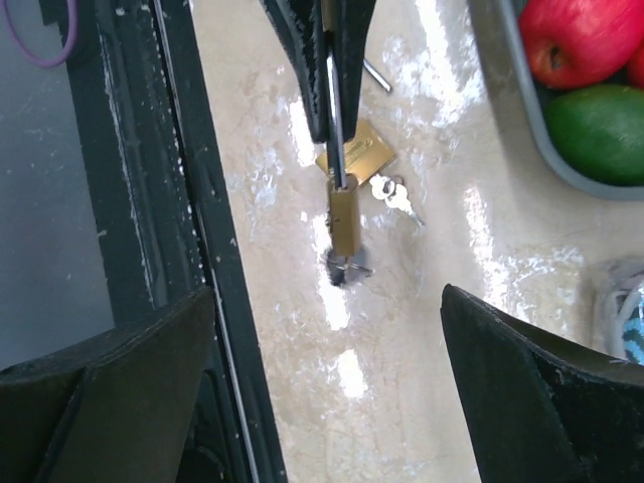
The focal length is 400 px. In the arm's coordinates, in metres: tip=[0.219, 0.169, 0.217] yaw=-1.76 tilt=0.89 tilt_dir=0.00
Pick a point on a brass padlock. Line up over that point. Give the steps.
Brass padlock: at (343, 221)
Where the gripper would land: (381, 265)
Offset right in the picture: about 0.007 m, after correcting for the viewing angle (in raw pixels, the point is left of the landing spot)
Offset up in the picture: about 0.028 m
Picture right, in the arm's axes = (cos(yaw), sin(yaw)) = (cos(-1.76), sin(-1.76)) = (-0.188, -0.982)
Picture up, in the arm's axes = (-sin(yaw), cos(yaw)) = (0.982, -0.188)
Move = offset right * picture right + offset up * picture up = 0.007 * (-0.188, -0.982) + 0.028 * (0.982, -0.188) = (0.026, -0.012) m
Goal = tip + move = (0.219, 0.169) + (0.026, -0.012) = (0.245, 0.157) m
Distance to move = sqrt(0.026^2 + (-0.012)^2) = 0.029 m
Lined up before the move (within 0.02 m)? 0.029 >= 0.02, so no
